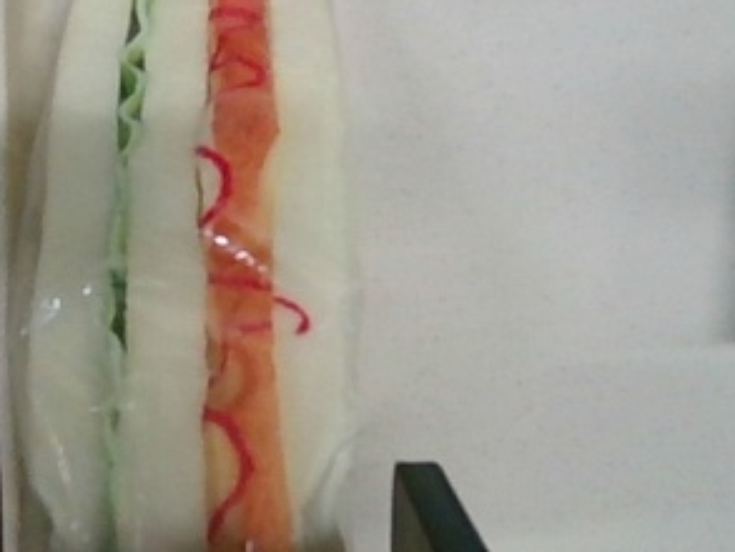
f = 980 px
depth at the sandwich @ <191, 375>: 14.0 centimetres
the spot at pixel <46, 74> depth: 19.2 centimetres
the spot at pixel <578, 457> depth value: 24.1 centimetres
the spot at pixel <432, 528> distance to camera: 13.3 centimetres
